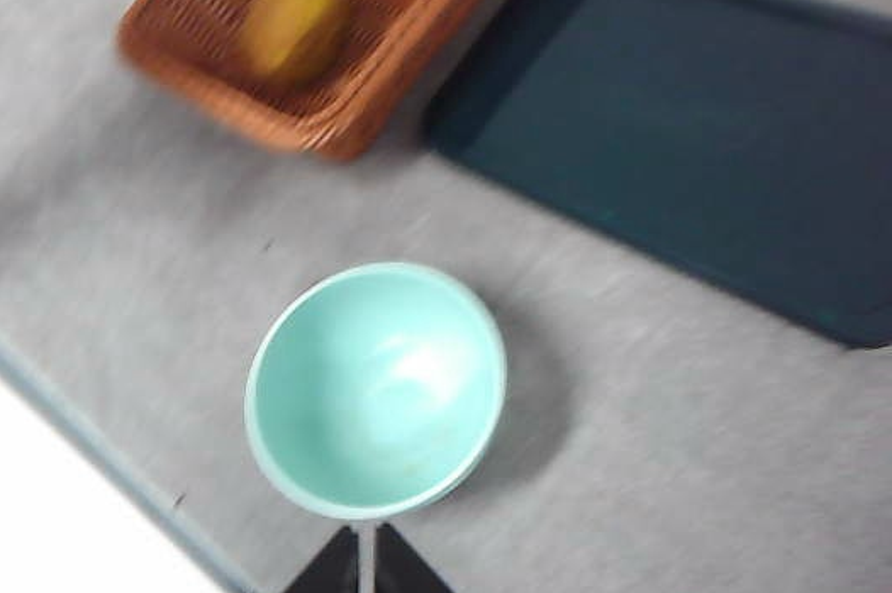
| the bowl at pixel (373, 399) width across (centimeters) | 11.9 |
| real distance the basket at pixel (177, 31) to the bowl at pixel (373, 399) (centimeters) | 28.5 |
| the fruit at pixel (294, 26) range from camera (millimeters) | 439 |
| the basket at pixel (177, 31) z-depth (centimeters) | 49.6 |
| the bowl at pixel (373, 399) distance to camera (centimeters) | 39.2 |
